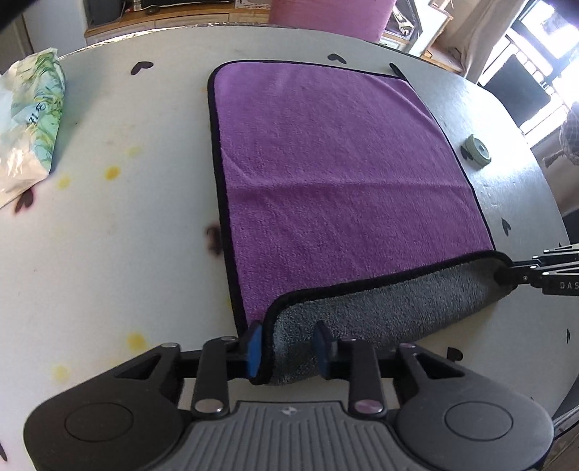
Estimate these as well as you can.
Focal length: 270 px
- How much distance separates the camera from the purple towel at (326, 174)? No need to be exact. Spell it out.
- twenty-two centimetres
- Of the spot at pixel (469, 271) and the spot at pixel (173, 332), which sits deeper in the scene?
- the spot at pixel (469, 271)
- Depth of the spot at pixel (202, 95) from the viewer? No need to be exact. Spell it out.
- twenty-two centimetres
